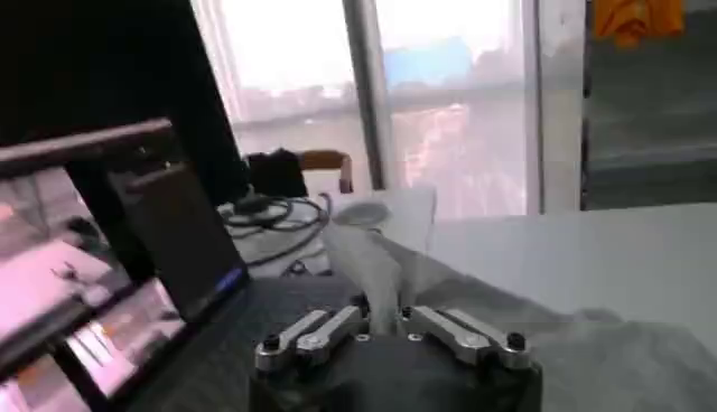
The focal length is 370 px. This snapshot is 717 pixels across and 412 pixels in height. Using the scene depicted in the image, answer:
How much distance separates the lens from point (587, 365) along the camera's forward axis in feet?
0.894

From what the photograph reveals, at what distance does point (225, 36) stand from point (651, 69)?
1.790 m

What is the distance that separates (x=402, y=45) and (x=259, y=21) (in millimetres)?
707

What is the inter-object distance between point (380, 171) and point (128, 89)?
4.636 ft

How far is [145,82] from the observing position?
0.498 metres

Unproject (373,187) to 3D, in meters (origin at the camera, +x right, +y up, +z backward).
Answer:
(0.071, 0.117, -1.872)

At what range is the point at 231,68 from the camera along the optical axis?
187.5 cm

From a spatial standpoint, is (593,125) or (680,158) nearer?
(680,158)

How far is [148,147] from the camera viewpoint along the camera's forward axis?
429mm

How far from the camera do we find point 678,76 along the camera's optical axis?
1218 mm

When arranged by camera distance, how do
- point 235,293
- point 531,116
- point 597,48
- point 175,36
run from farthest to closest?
point 531,116
point 597,48
point 175,36
point 235,293

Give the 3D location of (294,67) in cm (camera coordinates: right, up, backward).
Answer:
(-31.8, 69.3, -178.7)

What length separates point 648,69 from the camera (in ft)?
4.033

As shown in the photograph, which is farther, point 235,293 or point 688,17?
point 688,17

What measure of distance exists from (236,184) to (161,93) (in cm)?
17.8

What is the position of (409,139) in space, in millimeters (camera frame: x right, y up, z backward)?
(235, 336, -1742)

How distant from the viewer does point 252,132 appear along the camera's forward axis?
6.455ft

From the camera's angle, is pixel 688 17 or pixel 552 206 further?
pixel 552 206

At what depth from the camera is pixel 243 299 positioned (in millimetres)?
459

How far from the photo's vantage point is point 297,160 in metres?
1.720

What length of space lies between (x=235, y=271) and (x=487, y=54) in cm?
143.8

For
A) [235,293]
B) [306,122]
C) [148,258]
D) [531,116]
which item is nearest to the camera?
[148,258]

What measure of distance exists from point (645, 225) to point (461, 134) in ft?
4.040
